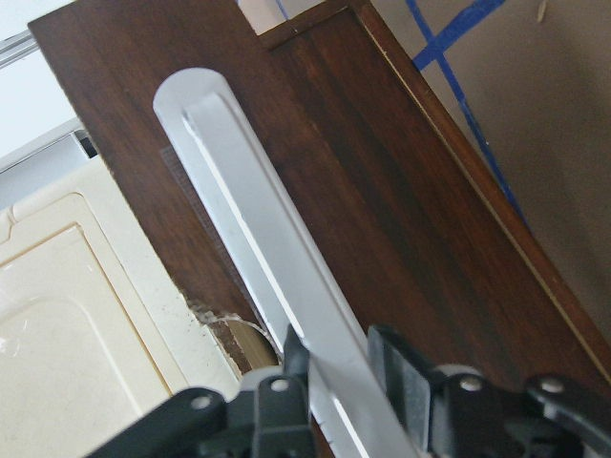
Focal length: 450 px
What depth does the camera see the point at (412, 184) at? Approximately 0.29 meters
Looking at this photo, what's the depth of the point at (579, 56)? Approximately 0.18 meters
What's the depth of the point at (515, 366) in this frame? Approximately 0.28 meters
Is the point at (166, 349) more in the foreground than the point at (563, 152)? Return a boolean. False
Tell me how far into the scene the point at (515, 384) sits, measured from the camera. Approximately 0.27 meters
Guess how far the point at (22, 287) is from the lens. Approximately 0.29 meters
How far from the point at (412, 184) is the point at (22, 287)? Approximately 0.26 meters
